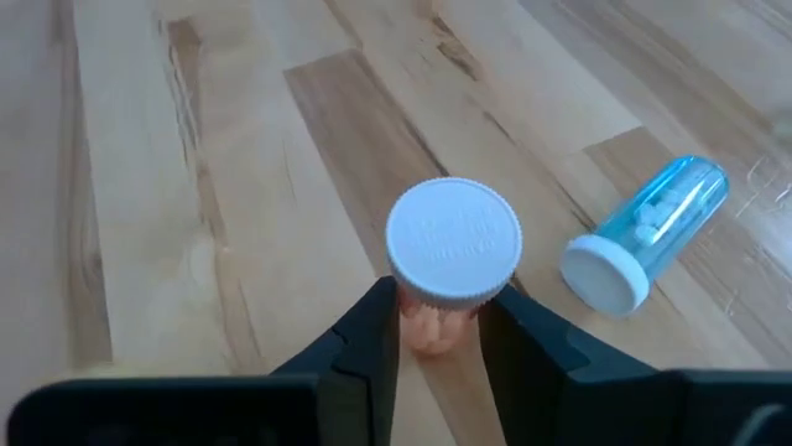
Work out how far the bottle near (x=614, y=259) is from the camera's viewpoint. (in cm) Around 11.5 cm
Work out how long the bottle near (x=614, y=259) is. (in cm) Around 6.6 cm
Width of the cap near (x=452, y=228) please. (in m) Around 0.025 m
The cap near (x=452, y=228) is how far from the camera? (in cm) Around 7.5 cm
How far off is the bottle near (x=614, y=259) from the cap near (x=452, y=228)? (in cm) Around 6.6 cm
